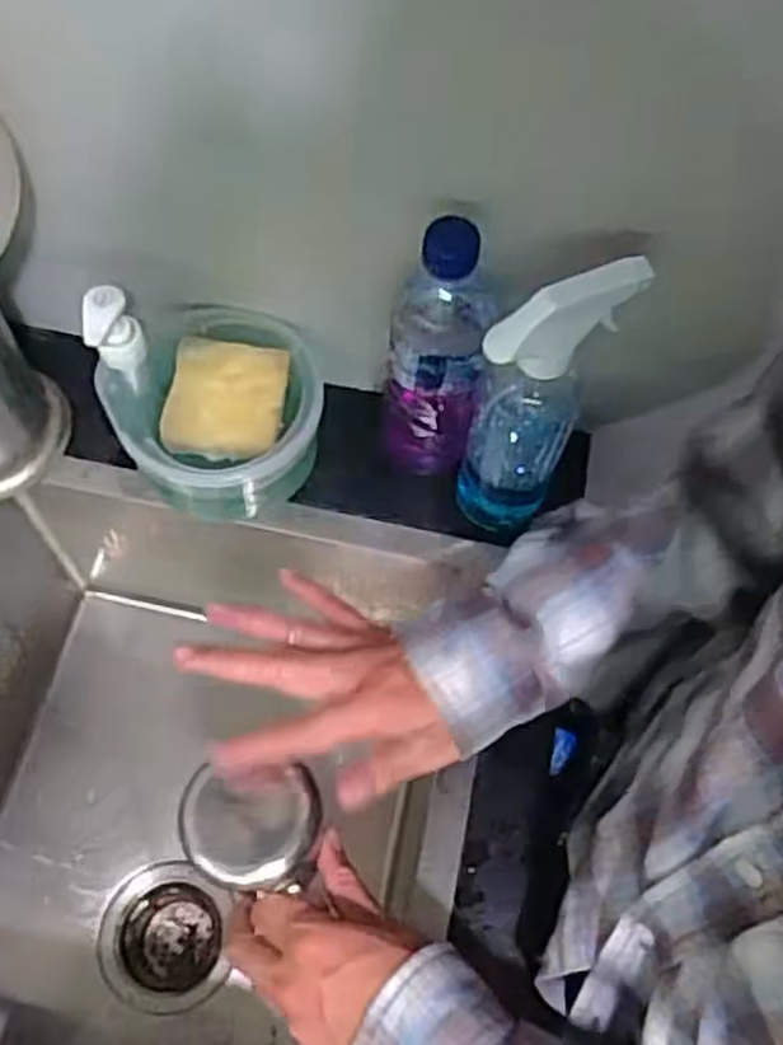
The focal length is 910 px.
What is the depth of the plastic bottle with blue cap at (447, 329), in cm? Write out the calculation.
Edges: (468, 218), (407, 472)
Physical span ≈ 17.4 cm
Span in pixels = √((468 - 407)² + (472 - 218)²) = 261 px
Depth = focal length · physical span / span in pixels = 910 · 17.4 / 261 = 60.7 cm
